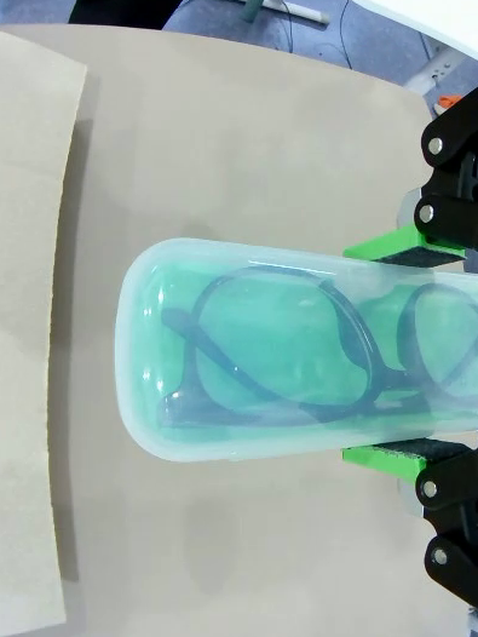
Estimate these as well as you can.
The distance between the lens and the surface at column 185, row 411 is 105 mm.
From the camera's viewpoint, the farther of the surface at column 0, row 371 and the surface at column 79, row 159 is the surface at column 79, row 159.
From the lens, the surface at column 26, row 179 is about 213 mm away.
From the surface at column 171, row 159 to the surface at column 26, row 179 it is 109 mm.
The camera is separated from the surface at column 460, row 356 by 122 mm.
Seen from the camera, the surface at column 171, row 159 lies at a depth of 290 mm.
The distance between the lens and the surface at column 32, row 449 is 200 mm.
